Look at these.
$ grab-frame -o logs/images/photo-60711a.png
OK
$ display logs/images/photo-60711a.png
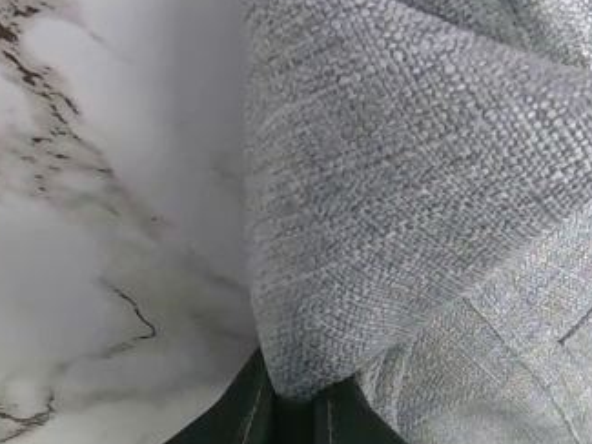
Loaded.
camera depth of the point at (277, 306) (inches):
5
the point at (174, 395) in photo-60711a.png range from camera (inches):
6
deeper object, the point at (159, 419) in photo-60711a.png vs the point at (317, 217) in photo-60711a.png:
point at (159, 419) in photo-60711a.png
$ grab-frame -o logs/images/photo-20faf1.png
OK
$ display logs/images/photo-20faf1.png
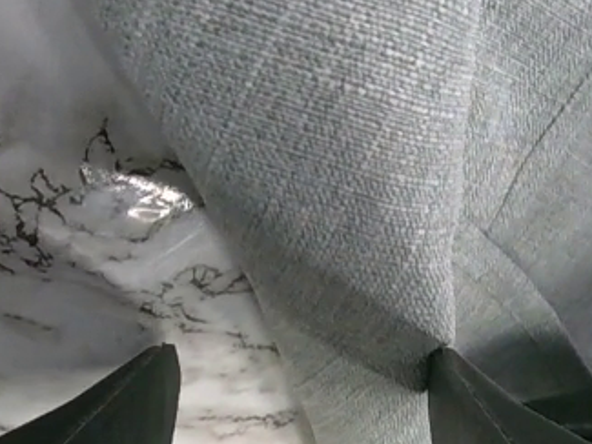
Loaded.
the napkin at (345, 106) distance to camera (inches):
4
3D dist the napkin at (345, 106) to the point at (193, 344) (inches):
3
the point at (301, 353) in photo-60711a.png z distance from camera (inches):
5
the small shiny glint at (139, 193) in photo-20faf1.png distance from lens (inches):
5
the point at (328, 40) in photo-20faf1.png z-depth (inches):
4
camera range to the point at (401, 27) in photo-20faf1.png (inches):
4
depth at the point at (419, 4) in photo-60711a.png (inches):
5
